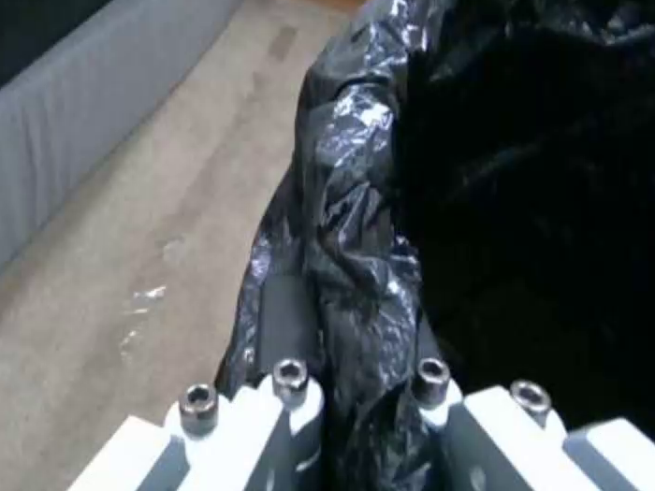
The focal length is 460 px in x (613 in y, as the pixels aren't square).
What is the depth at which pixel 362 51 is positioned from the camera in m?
0.15

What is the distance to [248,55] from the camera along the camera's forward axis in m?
1.13

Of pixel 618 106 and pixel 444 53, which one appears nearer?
pixel 444 53

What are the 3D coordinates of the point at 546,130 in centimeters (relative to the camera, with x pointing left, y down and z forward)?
(-9.2, -3.6, 20.0)

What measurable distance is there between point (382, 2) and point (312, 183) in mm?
63

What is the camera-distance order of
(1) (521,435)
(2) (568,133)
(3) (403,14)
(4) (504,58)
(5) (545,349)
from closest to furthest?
(1) (521,435)
(3) (403,14)
(4) (504,58)
(2) (568,133)
(5) (545,349)

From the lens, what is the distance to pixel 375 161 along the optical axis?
12.7 centimetres

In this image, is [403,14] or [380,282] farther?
[403,14]

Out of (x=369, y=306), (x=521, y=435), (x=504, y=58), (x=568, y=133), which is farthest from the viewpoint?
(x=568, y=133)

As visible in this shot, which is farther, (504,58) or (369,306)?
(504,58)

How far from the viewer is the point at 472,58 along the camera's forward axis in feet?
0.57

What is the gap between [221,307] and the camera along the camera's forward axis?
637mm

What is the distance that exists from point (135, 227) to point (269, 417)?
66.7 cm

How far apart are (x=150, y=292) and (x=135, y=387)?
0.12 meters

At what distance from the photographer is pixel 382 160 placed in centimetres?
12.7

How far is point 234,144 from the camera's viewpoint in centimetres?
88.9

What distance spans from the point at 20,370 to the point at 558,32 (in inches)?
22.47

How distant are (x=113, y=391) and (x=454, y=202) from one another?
0.46 metres

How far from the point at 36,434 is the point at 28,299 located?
0.16m

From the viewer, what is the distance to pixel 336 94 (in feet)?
0.46

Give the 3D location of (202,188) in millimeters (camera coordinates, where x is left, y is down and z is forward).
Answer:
(217, -75, 782)

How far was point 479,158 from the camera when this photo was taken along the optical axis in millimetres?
207

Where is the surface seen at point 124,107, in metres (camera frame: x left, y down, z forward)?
(0.352, -0.181, 0.771)
